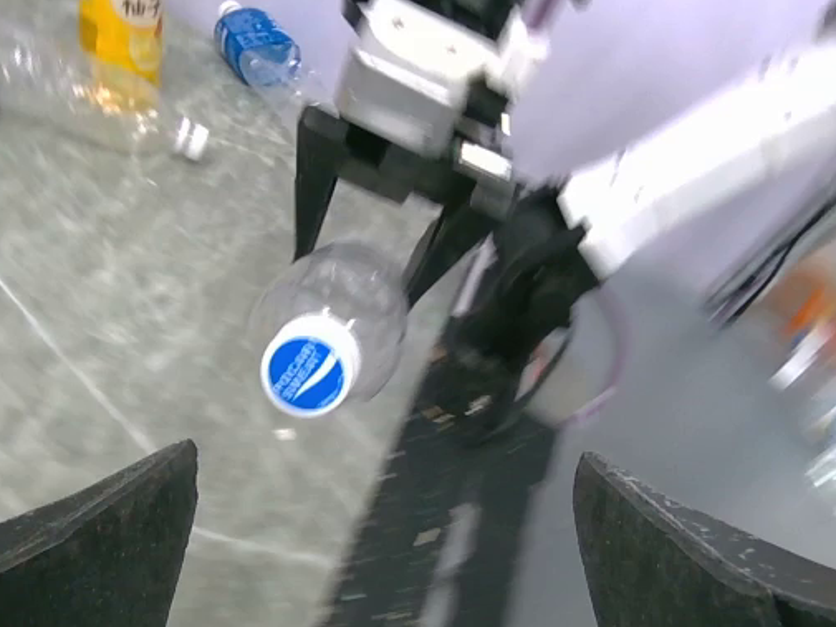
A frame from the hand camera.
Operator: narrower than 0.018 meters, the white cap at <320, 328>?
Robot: no
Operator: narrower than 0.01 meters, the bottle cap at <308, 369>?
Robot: no
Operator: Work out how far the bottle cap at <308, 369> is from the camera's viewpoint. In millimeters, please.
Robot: 205 millimeters
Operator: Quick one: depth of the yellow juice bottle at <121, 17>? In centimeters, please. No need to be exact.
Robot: 51 centimeters
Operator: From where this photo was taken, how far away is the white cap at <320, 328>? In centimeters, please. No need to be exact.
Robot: 20 centimeters
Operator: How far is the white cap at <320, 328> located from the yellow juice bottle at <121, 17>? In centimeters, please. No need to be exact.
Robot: 46 centimeters
